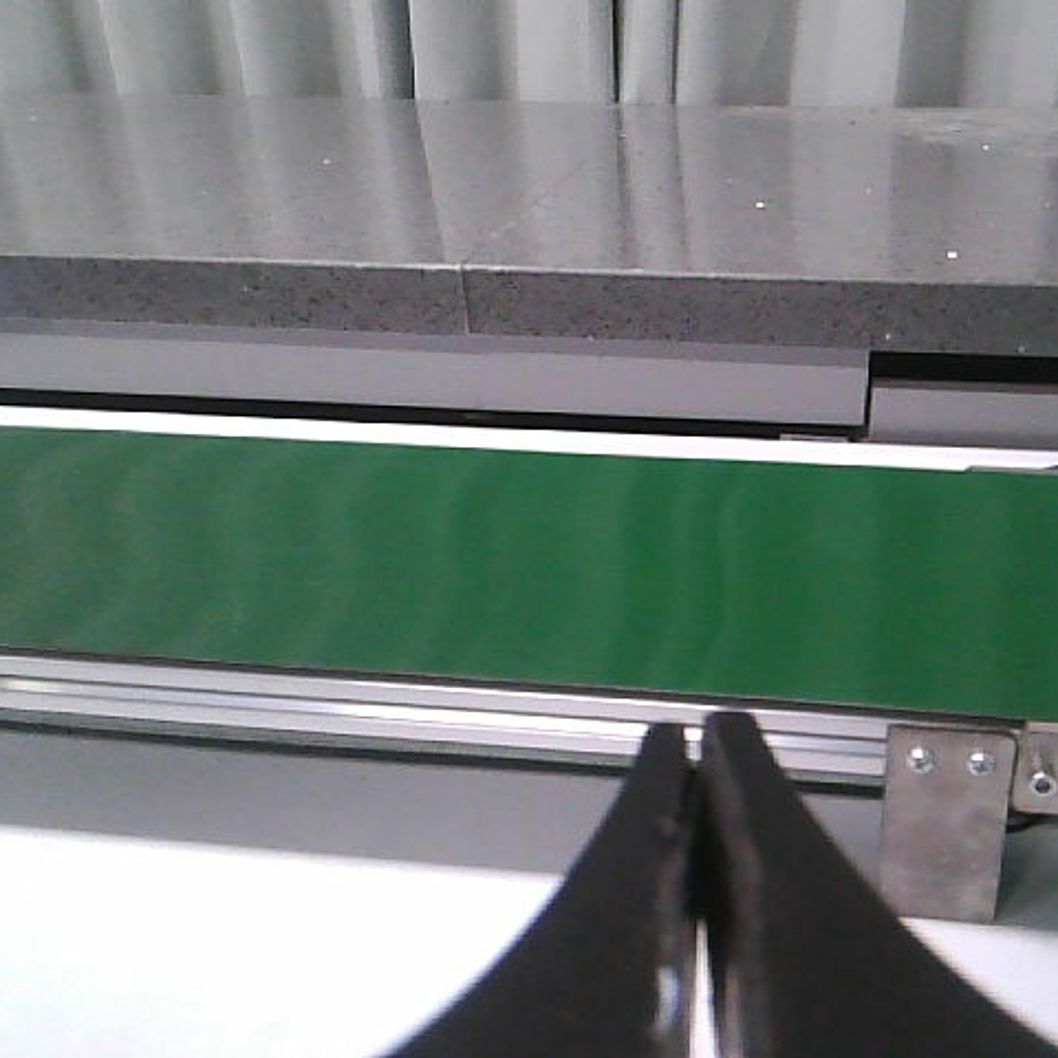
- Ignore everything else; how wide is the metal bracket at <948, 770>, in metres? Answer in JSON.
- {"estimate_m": 0.033}
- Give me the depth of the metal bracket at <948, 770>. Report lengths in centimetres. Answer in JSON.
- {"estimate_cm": 29.6}
